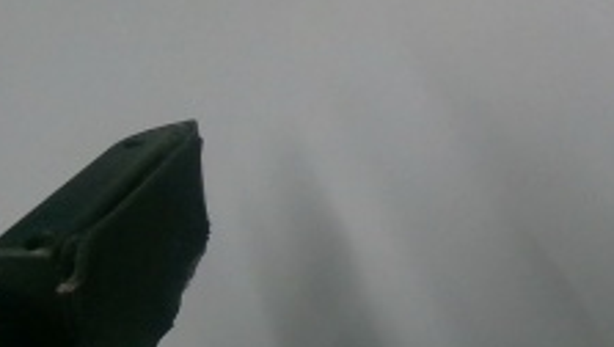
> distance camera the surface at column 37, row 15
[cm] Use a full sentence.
The range from the camera to the surface at column 37, row 15 is 20.1 centimetres.
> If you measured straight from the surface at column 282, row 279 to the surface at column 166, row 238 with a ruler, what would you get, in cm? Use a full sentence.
The vector from the surface at column 282, row 279 to the surface at column 166, row 238 has a length of 5.9 centimetres.
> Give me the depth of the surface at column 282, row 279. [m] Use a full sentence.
The range from the camera to the surface at column 282, row 279 is 0.141 metres.
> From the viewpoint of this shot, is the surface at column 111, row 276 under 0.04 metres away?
No.
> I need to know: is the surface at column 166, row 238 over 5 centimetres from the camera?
Yes.
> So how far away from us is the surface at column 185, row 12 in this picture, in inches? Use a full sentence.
Measured from the camera, the surface at column 185, row 12 is 7.4 inches away.
